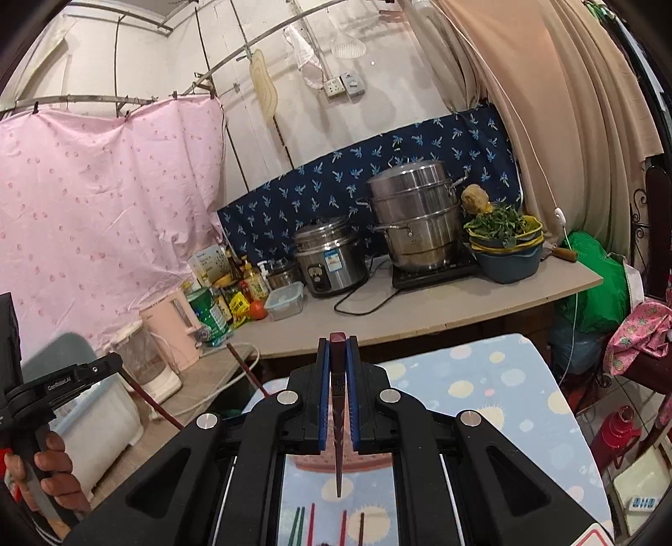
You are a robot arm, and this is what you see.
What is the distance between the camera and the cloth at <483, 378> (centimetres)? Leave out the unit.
40.8
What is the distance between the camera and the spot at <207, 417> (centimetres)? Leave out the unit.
6.1
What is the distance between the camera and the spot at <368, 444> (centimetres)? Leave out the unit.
6.1
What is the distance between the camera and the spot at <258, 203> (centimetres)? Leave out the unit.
119.1
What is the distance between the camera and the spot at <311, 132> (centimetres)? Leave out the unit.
110.6
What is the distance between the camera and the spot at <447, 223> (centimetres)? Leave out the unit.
71.0
